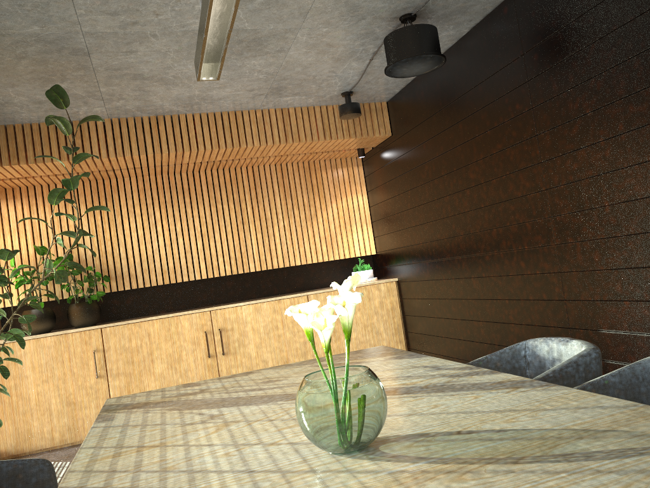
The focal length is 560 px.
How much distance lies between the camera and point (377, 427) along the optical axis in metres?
1.71

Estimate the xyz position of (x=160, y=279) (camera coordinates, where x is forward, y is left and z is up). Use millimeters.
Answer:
(7232, 2108, -461)

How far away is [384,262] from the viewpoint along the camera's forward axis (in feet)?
25.7

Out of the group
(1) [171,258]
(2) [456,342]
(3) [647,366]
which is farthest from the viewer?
(1) [171,258]

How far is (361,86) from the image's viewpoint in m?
6.32

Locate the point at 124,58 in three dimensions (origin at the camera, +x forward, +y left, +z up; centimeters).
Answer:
(468, 167, 154)

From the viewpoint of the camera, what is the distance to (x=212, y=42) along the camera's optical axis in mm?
3222

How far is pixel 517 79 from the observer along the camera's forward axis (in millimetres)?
4614

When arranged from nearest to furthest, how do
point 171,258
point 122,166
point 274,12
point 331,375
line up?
point 331,375 → point 274,12 → point 122,166 → point 171,258

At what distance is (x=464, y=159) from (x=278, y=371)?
122 inches

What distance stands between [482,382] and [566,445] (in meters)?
0.87

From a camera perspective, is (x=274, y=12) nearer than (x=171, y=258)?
Yes

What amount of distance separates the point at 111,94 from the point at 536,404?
4918 mm

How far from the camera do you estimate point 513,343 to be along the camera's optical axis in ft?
16.8

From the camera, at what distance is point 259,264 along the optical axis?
24.9ft

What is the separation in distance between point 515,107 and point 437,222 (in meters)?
1.81

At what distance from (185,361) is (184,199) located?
2226 mm

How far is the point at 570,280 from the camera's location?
4.32 meters

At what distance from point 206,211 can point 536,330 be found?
4.46 meters

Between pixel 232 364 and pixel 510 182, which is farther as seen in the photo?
pixel 232 364

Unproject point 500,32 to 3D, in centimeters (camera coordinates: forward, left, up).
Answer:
(475, -148, 178)

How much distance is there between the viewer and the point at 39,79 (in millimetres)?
4859

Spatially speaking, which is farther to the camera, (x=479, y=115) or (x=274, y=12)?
(x=479, y=115)
